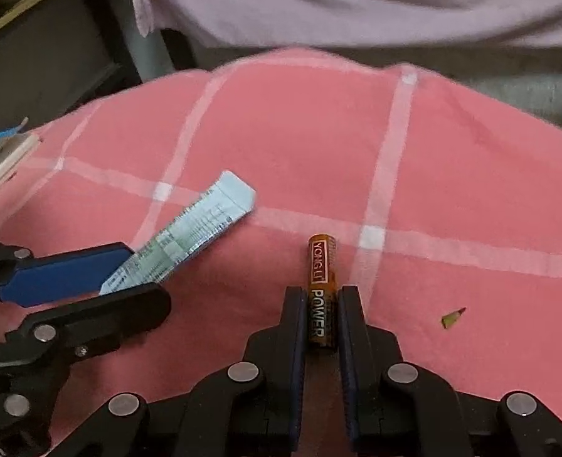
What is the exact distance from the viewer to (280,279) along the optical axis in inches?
5.51

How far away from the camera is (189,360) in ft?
0.42

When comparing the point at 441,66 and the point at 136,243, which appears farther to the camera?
the point at 441,66

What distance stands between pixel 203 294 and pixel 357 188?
7.4cm

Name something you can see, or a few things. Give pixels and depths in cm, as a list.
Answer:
- pink cloth (445, 169): 14.8 cm
- battery (323, 294): 12.6 cm

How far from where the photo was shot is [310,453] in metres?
0.10

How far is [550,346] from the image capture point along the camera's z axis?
0.322ft

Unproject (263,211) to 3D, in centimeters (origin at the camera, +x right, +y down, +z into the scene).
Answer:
(-0.7, -0.7, 16.0)

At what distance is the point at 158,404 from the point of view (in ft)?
0.26

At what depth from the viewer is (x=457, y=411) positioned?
0.07 m

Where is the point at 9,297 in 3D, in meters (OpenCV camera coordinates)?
(-0.113, 0.030, 0.129)

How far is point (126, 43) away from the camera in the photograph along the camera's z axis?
3.812 ft

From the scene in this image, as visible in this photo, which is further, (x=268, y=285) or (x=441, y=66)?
(x=441, y=66)

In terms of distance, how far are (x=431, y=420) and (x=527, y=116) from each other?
0.17 m

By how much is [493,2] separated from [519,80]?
266 millimetres

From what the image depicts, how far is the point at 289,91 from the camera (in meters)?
0.19

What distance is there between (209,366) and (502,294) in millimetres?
102

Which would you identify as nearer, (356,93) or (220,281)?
(220,281)
